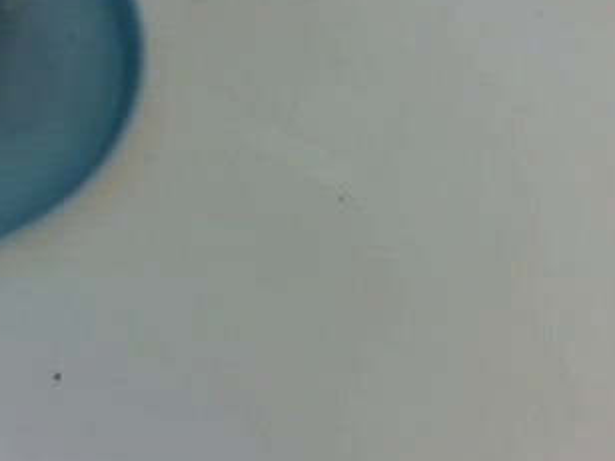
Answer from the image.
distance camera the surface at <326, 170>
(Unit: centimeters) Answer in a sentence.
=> In this image, the depth of the surface at <326, 170> is roughly 40.2 cm.
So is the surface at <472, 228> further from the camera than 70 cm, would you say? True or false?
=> False.
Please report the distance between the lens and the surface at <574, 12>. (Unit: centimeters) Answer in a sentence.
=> The camera is separated from the surface at <574, 12> by 49.1 cm.
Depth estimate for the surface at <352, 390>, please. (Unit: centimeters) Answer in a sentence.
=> Looking through the camera, the surface at <352, 390> is about 36.0 cm away.
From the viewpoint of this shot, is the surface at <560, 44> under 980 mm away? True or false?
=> True.
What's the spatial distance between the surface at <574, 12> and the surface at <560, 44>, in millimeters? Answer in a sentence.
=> Between the surface at <574, 12> and the surface at <560, 44>, the distance is 21 mm.
